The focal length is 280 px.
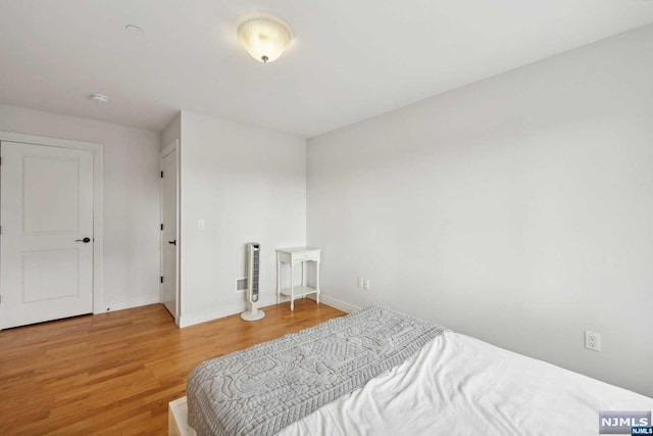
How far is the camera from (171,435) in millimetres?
1444

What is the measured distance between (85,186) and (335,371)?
376 centimetres

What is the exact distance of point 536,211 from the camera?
208 centimetres

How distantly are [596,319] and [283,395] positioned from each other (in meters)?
2.10

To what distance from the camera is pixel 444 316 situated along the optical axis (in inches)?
104

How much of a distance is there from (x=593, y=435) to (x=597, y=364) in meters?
1.29

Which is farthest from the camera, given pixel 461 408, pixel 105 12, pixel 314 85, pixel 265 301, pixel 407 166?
pixel 265 301

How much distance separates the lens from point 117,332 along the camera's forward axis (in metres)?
2.94

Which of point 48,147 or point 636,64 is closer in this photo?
point 636,64

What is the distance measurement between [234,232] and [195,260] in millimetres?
557

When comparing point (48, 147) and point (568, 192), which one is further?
point (48, 147)

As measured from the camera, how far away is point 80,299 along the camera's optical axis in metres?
3.35

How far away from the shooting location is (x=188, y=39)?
5.97 feet

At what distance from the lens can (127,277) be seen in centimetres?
365

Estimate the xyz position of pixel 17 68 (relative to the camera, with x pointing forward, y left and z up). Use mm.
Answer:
(2182, 2416, 1166)

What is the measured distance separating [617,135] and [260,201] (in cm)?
339

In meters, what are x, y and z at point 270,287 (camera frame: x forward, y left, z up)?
(3.85, 0.77, -0.96)

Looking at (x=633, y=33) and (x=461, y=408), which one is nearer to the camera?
(x=461, y=408)

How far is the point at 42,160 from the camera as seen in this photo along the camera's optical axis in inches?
123

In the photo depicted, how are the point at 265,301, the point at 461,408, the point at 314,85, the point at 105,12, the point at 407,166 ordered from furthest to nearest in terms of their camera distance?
1. the point at 265,301
2. the point at 407,166
3. the point at 314,85
4. the point at 105,12
5. the point at 461,408

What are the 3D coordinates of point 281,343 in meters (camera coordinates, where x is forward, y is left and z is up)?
(1.58, 0.26, -0.71)

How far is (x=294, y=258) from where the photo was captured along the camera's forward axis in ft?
11.9

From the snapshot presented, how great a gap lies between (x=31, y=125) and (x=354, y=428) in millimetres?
4315
